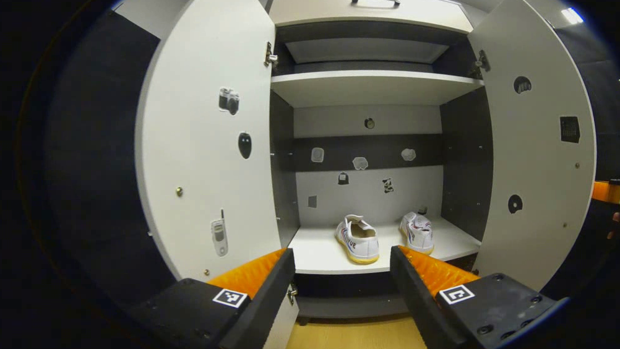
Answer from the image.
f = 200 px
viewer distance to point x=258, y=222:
30 centimetres.
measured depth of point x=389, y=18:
28 centimetres.
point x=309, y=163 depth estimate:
63 centimetres.
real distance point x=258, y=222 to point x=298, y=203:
35 centimetres.
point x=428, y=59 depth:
45 centimetres.
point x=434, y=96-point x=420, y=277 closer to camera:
Point x=420, y=277.
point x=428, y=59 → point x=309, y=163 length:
56 centimetres.
